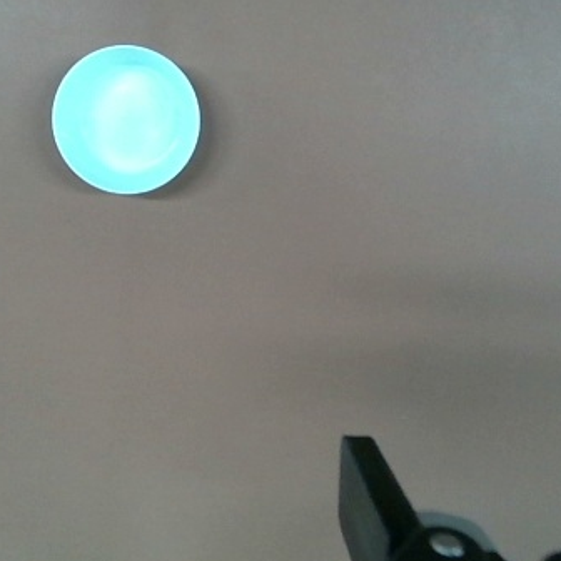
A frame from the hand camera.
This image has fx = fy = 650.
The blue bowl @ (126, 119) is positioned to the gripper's left.
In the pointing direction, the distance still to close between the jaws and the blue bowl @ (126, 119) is 41 centimeters.
